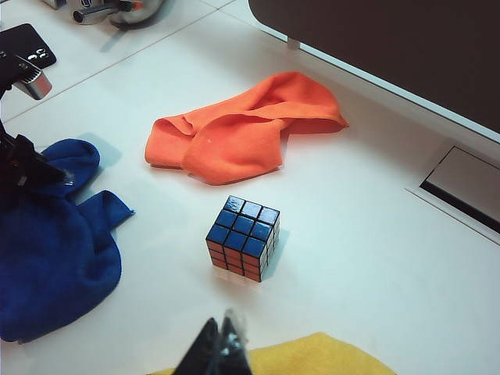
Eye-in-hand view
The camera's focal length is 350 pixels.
quick one: does the yellow cloth at <313, 356> move right or left to get to the rag? Answer: Left.
Given the orange-pink cloth at <242, 129>, is the rag left or right of it in the image? Answer: Left.
Moving the yellow cloth at <313, 356> so it sits at the orange-pink cloth at <242, 129>: farther from the camera, or closer to the camera? Answer: Farther.
Answer down or up: on screen, which way is the orange-pink cloth at <242, 129> from the yellow cloth at <313, 356>? Answer: Up.
With the rag as the fixed target, is the yellow cloth at <313, 356> moved down or up in the image? Answer: Up.
